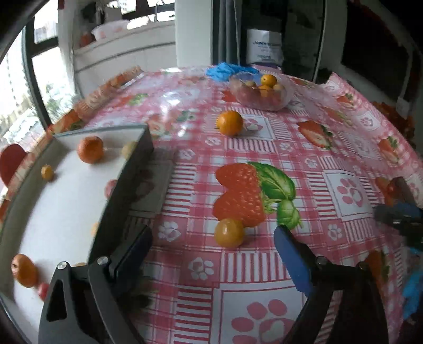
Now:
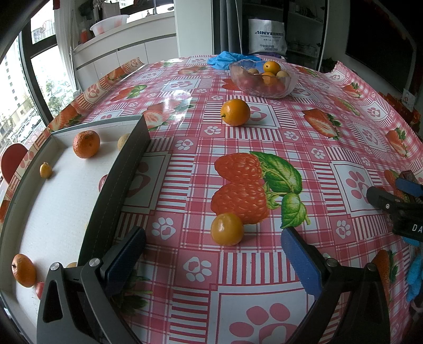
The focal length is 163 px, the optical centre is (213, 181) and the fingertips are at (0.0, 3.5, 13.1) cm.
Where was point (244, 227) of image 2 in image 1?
[244, 230]
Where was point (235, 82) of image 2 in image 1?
[234, 94]
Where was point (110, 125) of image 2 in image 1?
[115, 132]
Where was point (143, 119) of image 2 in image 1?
[147, 128]
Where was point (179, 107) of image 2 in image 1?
[180, 118]
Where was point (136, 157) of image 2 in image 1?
[141, 165]
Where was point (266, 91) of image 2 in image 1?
[263, 104]
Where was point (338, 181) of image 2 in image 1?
[330, 188]
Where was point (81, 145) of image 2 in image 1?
[86, 150]
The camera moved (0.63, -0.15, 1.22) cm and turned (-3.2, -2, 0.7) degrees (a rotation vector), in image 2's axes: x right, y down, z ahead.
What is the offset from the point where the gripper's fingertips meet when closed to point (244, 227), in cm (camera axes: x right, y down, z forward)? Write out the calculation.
In image 1: (244, 230)
Lens distortion: small
With the camera's turn undone = (244, 230) rotated by (3.2, 2, -0.7) degrees = (250, 220)
Shift in y = 220 - 227 = -7 px, too small to triangulate
Depth: about 11.7 cm
Right of the camera: about 2.3 cm
Down from the camera: about 3.5 cm
Offset = (right, down, depth) - fingertips = (2.3, 3.5, 11.7) - (0.0, 3.5, 13.1) = (2.3, 0.0, -1.4) cm
If I closed now, would that point be between the fingertips? maybe
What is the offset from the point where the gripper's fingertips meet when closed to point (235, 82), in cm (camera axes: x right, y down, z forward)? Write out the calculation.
In image 1: (234, 94)
Lens distortion: too large to triangulate
Depth: about 23.9 cm
Right of the camera: about 3.7 cm
Down from the camera: about -16.7 cm
Offset = (right, down, depth) - fingertips = (3.7, -16.7, 23.9) - (0.0, 3.5, 13.1) = (3.7, -20.2, 10.8) cm
If I closed now, would that point be between the fingertips? no
